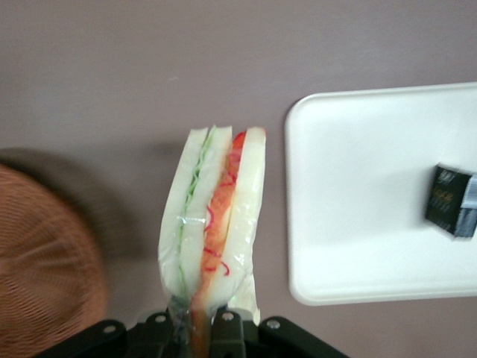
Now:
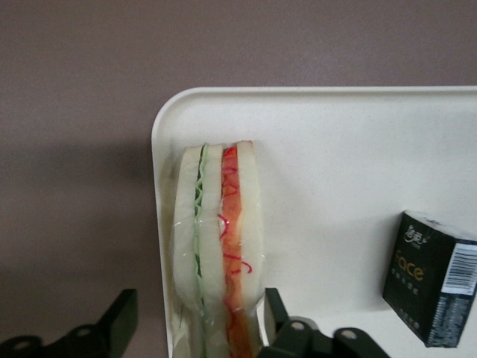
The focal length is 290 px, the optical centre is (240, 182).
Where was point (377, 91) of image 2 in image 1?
[421, 89]
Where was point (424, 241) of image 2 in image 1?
[450, 180]
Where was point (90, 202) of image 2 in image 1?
hidden
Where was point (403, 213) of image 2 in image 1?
[436, 165]
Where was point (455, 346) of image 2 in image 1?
[471, 236]
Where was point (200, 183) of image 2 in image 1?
moved
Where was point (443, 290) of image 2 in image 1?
[461, 206]
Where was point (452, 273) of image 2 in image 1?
[468, 196]
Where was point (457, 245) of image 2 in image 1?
[470, 179]
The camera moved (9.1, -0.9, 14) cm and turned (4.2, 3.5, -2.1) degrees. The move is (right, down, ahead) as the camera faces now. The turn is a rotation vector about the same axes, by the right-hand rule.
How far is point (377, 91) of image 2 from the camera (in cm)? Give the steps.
Match in image 1: (421, 89)
Lens distortion: small
With the camera's turn undone = (421, 89) rotated by (-4.2, -3.5, 2.1) degrees = (397, 121)
Parallax in y = 121 - 91 = 30 px
Pixels from centre = 121 - 182 = -61 px
Depth = (focal length * move down - pixels from centre * move ahead) / parallax = (290 * (-0.9) - (-61) * 14) / 30 = (-261 - (-854)) / 30 = 593 / 30 = 19.8 cm
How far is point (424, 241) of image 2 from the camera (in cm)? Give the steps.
Match in image 1: (450, 180)
Lens distortion: small
With the camera's turn undone = (450, 180) rotated by (-4.2, -3.5, 2.1) degrees = (424, 208)
Parallax in y = 208 - 241 = -33 px
Pixels from centre = 208 - 182 = 26 px
Depth = (focal length * move down - pixels from centre * move ahead) / parallax = (290 * (-0.9) - 26 * 14) / (-33) = (-261 - 364) / (-33) = -625 / (-33) = 18.9 cm
